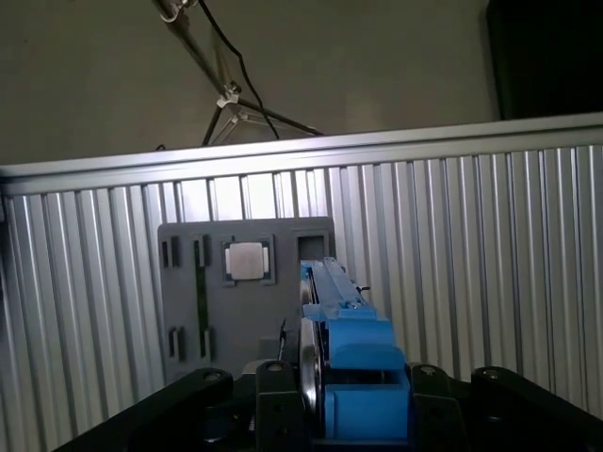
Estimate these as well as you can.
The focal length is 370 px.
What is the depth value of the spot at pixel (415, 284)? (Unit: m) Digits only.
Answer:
0.447
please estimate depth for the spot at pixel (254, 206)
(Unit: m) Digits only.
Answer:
0.439
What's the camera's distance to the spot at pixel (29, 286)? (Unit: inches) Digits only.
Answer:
17.3
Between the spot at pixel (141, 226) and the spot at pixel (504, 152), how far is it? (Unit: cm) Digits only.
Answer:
44.5
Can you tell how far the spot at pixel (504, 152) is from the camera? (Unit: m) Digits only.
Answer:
0.442
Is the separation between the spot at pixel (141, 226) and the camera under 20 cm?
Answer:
No
